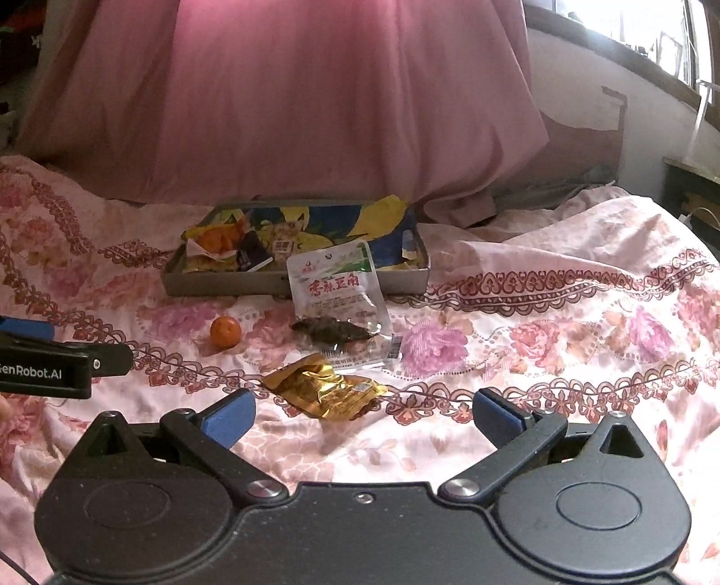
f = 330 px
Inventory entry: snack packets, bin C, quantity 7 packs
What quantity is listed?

7 packs

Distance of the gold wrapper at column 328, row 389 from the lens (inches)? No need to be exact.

Around 11 inches

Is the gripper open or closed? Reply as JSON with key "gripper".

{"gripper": "open"}

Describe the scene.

A black gripper faces a floral cloth with a few small items lying on it, including packaging and a round orange object. Behind them is a shallow tray holding more packets, with a large pink cloth hanging at the back. A bright window is at the upper right.

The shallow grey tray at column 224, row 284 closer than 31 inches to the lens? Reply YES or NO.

YES

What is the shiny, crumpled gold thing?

A foil wrapper or packet

